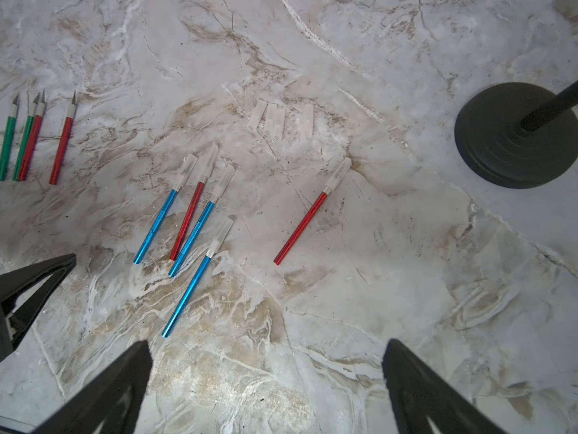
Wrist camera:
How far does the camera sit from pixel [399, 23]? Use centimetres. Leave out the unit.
33.9
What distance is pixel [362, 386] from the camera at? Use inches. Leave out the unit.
9.8
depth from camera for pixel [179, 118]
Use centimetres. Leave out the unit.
32.2
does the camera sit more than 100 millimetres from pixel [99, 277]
yes
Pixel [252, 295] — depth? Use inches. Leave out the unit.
10.6
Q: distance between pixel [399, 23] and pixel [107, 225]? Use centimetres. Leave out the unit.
45.9
